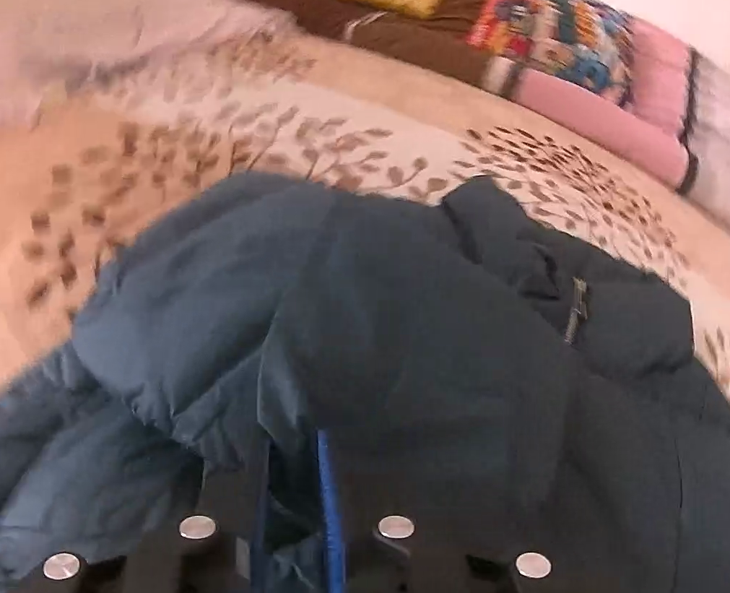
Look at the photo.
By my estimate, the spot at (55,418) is 6.4 inches from the camera.
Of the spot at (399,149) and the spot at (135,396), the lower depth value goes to the spot at (135,396).
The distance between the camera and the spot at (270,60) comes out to 26.7 inches.
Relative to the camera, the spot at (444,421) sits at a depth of 6.8 inches.
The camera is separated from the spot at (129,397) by 6.6 inches.
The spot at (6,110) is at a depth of 15.9 inches.
